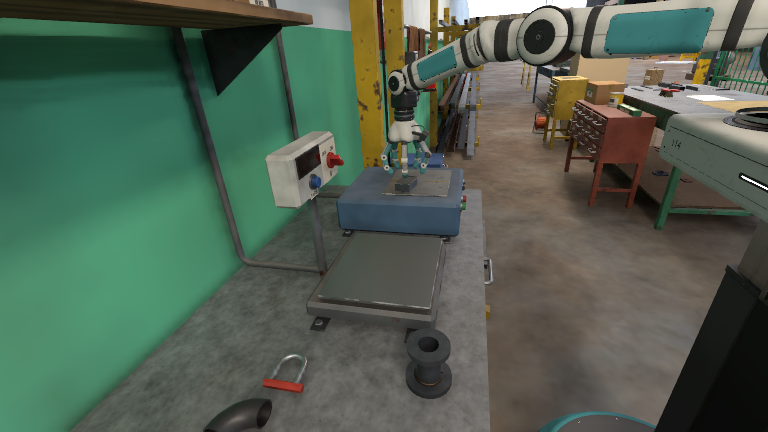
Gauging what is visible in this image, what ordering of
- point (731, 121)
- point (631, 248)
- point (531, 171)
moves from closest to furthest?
point (731, 121)
point (631, 248)
point (531, 171)

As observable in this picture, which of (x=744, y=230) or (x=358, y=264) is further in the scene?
(x=744, y=230)

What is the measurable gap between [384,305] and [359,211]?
16.40 inches

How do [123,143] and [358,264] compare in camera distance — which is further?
[358,264]

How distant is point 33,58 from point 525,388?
1.793m

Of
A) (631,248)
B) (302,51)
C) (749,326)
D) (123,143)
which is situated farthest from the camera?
(631,248)

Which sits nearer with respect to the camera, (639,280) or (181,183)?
(181,183)

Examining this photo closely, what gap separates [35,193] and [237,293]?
0.439 metres

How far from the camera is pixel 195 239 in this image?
0.783 m

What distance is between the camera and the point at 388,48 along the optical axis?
1955 mm

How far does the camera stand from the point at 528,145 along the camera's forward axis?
4957mm

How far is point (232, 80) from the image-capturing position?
0.801 m

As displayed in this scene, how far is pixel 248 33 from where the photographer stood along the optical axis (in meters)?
0.744

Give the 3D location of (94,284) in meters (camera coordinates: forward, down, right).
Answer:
(0.573, 0.115, -0.486)

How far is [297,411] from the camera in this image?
55.2 cm

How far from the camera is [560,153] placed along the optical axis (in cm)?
452.0

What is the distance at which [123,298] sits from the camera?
62.3cm

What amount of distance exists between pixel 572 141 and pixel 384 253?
3.627m

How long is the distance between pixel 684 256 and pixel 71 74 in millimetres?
3103

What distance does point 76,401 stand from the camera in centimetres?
55.5

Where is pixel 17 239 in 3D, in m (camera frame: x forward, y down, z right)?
(0.472, 0.032, -0.506)

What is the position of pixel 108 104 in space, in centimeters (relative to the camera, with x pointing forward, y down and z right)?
(58.1, -19.0, -46.8)

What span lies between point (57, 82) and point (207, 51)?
1.111 feet
